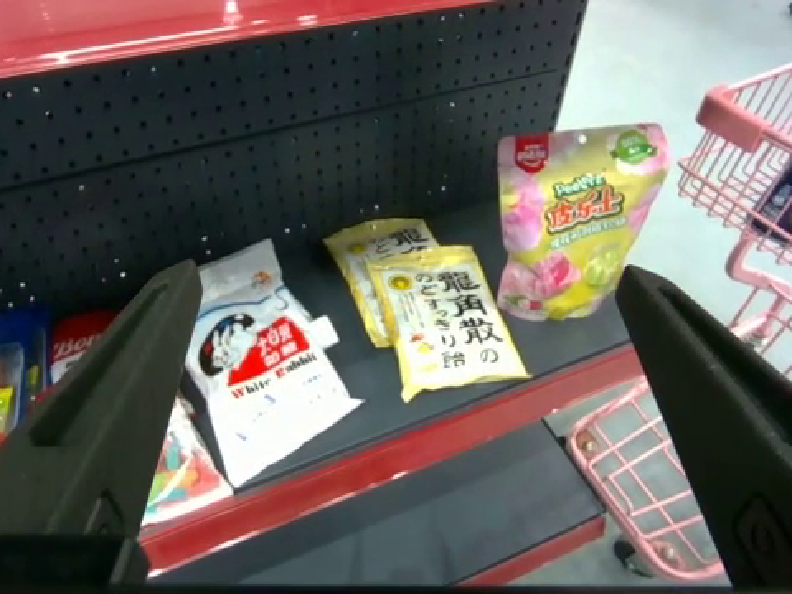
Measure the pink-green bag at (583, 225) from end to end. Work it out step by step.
Physical span ≈ 20.0 cm
Edge pixels: (583, 129), (583, 315)
Span in pixels = 315 - 129 = 186 px
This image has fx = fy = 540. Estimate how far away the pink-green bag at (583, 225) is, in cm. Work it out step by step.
Distance = focal length * physical span / span in pixels = 540 * 20.0 / 186 = 58.1 cm
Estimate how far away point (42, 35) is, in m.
0.173
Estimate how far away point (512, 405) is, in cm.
54.4
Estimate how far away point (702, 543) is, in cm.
88.4
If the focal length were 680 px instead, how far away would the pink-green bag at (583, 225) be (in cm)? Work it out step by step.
Distance = focal length * physical span / span in pixels = 680 * 20.0 / 186 = 73.1 cm
